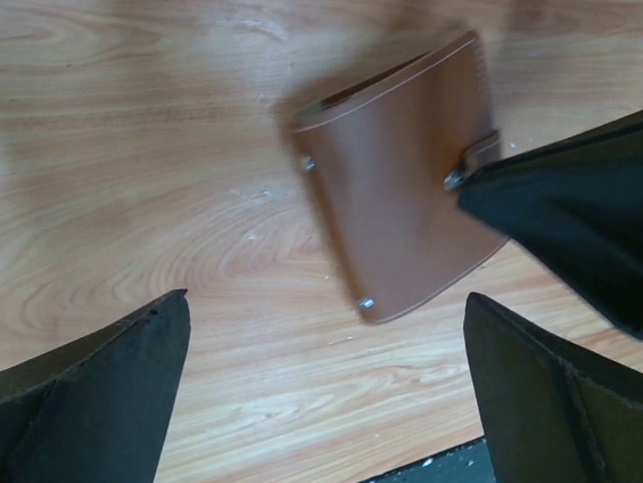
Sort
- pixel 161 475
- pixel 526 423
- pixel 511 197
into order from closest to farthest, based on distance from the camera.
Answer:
pixel 526 423
pixel 511 197
pixel 161 475

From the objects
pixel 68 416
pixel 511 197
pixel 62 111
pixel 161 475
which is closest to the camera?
pixel 68 416

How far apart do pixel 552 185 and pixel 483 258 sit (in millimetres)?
82

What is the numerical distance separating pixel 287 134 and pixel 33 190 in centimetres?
8.5

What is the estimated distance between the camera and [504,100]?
0.212 metres

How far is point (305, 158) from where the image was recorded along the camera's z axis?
0.182m

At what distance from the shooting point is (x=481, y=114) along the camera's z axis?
0.195m

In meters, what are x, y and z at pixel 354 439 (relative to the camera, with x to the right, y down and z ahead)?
(0.019, 0.113, 0.280)

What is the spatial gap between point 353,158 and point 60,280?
4.37 inches

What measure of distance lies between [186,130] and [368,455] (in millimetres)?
221

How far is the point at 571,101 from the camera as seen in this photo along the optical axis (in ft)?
0.749

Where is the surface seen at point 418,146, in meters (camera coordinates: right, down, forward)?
(0.037, -0.036, 0.186)

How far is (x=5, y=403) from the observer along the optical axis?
0.067m

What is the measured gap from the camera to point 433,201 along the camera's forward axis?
0.203 meters

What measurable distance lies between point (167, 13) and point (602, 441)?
15.1cm

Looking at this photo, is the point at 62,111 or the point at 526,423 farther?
the point at 62,111

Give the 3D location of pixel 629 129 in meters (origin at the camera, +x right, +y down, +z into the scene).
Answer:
(0.092, -0.033, 0.144)

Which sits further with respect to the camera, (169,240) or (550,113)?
(550,113)

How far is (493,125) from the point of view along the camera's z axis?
204mm

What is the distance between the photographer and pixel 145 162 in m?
0.164

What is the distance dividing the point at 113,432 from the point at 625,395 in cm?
9.1

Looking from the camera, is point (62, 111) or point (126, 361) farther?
point (62, 111)

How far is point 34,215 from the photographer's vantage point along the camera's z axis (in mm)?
158
